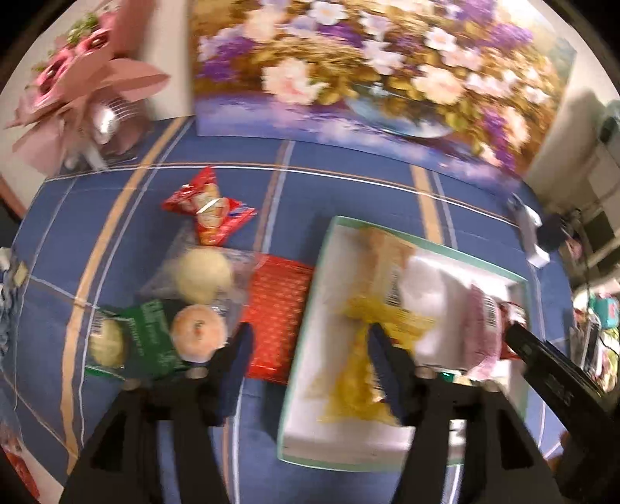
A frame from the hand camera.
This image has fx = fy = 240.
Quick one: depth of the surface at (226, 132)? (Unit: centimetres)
31.8 cm

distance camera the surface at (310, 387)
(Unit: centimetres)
19.0 cm

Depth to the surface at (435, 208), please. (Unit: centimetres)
29.7 cm

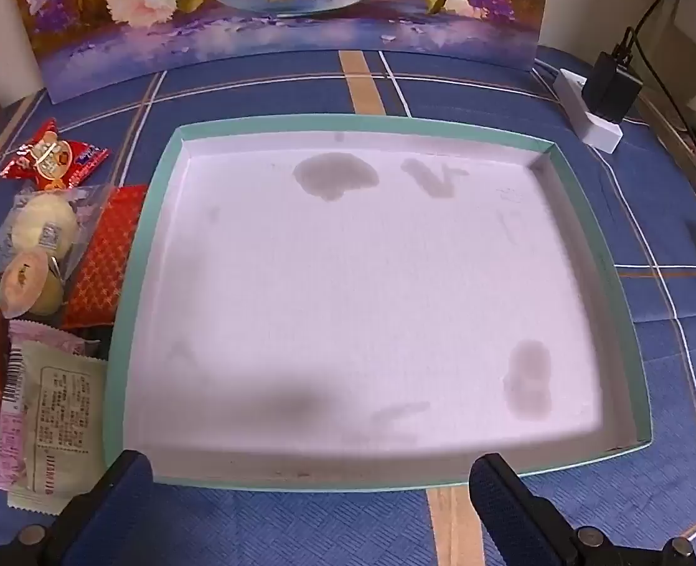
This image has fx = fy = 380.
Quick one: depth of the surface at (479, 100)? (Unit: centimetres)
33.5 cm

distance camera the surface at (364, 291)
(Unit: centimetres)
21.6 cm

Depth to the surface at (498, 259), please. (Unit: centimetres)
23.5 cm

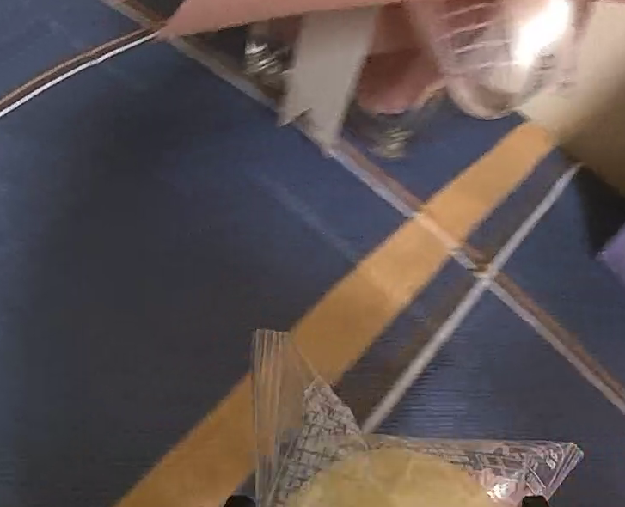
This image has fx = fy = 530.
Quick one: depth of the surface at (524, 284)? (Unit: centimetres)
24.7 cm

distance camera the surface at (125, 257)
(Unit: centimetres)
20.4 cm

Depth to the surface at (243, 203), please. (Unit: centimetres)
23.3 cm

